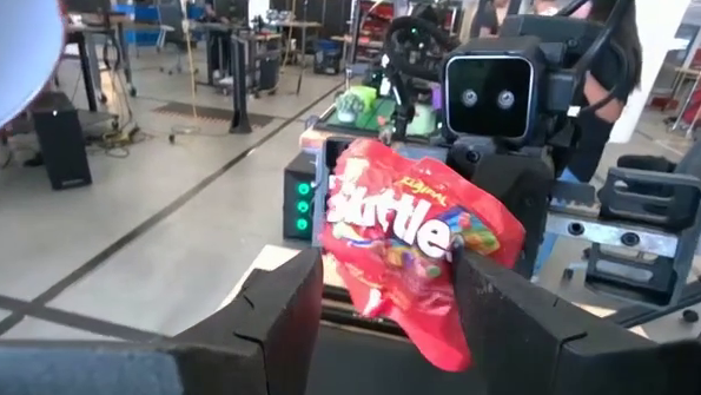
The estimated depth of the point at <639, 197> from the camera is 0.16 m.
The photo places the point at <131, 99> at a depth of 4.92 m.
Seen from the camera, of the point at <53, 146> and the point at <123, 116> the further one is the point at <123, 116>.
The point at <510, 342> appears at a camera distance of 0.07 m.
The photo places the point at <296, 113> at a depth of 5.34 m.
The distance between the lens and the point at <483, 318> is 0.08 m.
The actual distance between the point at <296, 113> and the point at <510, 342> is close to 5.45 m.
